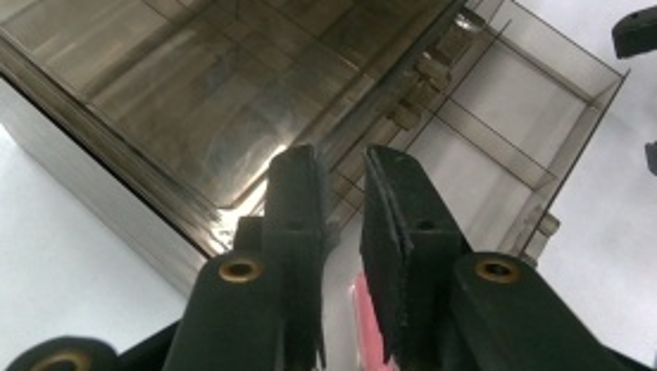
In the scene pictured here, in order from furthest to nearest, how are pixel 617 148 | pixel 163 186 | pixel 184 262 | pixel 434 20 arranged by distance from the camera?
1. pixel 617 148
2. pixel 434 20
3. pixel 184 262
4. pixel 163 186

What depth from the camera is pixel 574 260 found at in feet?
0.855

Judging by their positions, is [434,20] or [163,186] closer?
[163,186]

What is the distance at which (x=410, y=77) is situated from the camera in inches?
6.75

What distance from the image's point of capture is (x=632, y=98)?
0.310m

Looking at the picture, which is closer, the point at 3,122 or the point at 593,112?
the point at 3,122

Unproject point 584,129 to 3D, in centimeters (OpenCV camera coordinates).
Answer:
(13.8, -3.1, 28.9)

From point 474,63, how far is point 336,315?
16.6cm

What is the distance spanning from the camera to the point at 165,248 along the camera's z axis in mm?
157

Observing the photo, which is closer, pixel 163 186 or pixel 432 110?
pixel 163 186

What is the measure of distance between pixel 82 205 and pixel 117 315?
0.052 m

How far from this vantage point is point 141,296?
0.702 ft

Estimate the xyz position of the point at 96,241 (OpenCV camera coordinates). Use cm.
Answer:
(-10.1, 2.4, 21.9)

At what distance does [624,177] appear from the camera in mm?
286

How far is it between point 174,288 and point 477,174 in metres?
0.158

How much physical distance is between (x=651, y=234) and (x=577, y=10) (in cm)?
14.9

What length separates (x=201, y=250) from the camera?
12.3cm

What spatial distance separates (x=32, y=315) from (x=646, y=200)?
0.984 feet

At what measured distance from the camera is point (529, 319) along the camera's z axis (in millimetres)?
64

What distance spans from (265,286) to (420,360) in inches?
1.20

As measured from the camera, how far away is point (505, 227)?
0.855 feet

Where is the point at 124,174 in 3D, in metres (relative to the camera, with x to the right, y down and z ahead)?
(-0.052, -0.003, 0.127)

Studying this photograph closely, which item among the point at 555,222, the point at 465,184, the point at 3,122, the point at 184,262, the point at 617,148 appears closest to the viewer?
the point at 184,262
